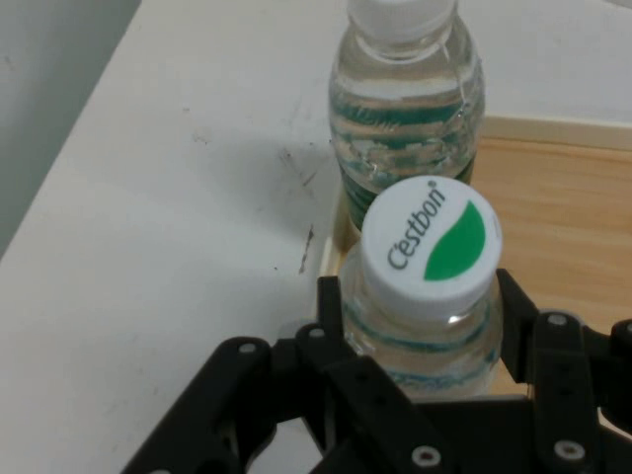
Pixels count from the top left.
I'm trying to tell which is farther from the camera, the spot at [205, 193] or the spot at [150, 19]. Answer in a sentence.
My answer is the spot at [150, 19].

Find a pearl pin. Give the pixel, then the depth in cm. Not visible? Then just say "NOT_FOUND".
NOT_FOUND

Would you say the spot at [458, 330] is behind the tray at [563, 197], depth-wise, from the camera's view? True or false? Not visible? Then just say "NOT_FOUND".
false

